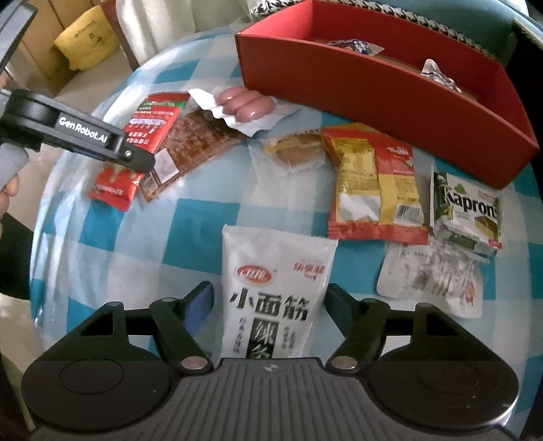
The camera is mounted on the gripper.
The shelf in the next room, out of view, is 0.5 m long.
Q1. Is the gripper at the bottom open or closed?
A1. open

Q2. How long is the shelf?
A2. 0.5 m

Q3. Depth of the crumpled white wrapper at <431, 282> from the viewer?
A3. approximately 5.8 inches

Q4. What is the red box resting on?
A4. the blue-and-white tabletop

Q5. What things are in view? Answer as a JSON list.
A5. ["red box", "white pouch", "orange packet", "red packet", "brown packet", "silvery wrappers", "white wrapper with reddish pieces", "black grippers", "hand", "table"]

